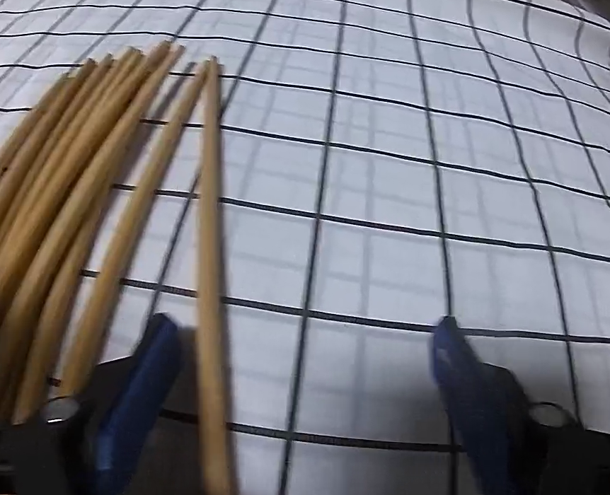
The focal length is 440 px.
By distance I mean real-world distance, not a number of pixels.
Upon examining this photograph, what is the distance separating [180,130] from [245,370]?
0.10m

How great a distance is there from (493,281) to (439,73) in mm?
132

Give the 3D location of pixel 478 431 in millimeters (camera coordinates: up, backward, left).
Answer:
(-38, -78, -35)

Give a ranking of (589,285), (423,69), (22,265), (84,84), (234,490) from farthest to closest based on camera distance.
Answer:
(423,69), (84,84), (589,285), (22,265), (234,490)

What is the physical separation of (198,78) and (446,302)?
0.488 feet

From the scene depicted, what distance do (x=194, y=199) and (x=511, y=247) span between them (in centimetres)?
12.1

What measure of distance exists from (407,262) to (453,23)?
212mm

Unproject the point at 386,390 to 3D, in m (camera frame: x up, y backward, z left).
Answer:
(-0.042, -0.120, -0.023)

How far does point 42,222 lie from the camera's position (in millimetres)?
133

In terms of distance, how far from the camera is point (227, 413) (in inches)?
4.42

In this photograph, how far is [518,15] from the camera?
0.27 metres

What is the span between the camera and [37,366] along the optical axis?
0.353 ft

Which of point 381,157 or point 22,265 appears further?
point 381,157

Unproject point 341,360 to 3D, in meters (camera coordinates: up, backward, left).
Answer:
(-0.033, -0.125, -0.011)

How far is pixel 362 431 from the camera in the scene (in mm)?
113

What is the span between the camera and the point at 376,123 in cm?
18.8

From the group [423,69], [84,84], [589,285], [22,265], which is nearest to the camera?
[22,265]

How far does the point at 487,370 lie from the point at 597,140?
7.53 inches

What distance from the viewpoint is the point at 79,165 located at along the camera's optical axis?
5.97 inches

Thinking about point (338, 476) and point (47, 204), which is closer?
point (338, 476)

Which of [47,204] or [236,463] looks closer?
[236,463]

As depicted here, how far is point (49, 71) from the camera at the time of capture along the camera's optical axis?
0.20m

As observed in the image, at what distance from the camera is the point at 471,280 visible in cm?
14.4
